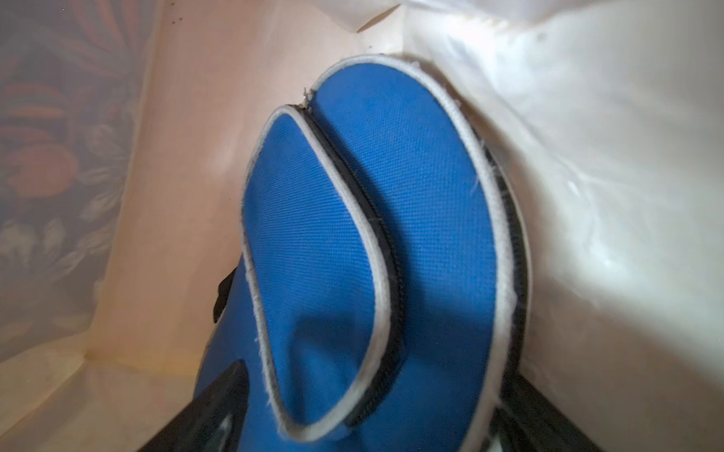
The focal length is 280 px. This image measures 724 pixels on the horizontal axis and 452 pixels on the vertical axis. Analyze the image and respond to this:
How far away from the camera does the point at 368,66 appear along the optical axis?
103mm

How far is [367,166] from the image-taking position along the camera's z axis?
0.324 ft

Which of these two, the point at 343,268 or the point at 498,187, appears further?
the point at 343,268

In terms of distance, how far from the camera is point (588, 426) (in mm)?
82

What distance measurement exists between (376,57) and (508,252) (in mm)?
77

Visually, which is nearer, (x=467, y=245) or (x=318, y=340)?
(x=467, y=245)

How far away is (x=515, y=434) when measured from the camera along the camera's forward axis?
81 millimetres

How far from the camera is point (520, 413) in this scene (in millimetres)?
75

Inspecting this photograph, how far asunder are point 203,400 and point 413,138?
92mm

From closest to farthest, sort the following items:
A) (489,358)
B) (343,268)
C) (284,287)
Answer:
(489,358)
(343,268)
(284,287)

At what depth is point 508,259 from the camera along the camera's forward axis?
0.233 ft

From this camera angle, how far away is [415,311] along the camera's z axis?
8.5 centimetres

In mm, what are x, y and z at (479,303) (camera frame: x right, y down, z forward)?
(31, 19, 74)

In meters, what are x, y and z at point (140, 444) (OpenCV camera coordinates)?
(-0.150, 0.138, 0.193)

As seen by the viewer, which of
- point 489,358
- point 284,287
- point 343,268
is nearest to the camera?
point 489,358

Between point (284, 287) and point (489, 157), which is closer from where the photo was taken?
point (489, 157)

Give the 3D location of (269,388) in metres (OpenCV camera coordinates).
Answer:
(-0.037, 0.060, 0.113)

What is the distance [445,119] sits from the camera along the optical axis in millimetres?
79

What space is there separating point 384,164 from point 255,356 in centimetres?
9.9

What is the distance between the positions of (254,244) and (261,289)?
2.2cm

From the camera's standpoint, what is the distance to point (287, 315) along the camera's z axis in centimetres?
11.3

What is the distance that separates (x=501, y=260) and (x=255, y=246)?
0.110 meters

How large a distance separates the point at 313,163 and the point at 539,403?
0.102m
